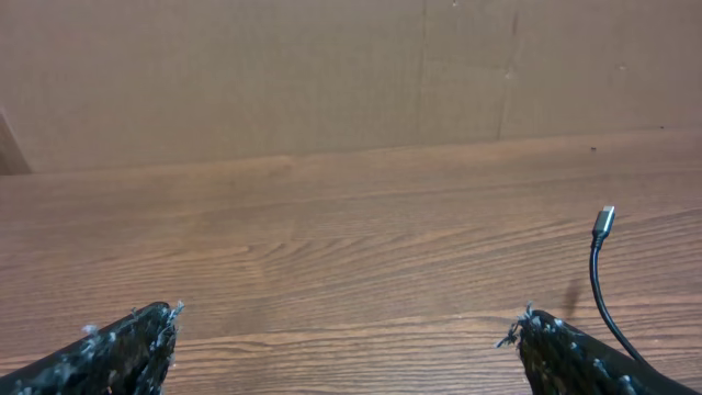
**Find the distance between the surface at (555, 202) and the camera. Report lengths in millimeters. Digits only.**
446

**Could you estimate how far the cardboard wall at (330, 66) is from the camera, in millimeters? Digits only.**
557

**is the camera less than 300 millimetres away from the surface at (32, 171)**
no

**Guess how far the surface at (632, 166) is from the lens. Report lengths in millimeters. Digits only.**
520

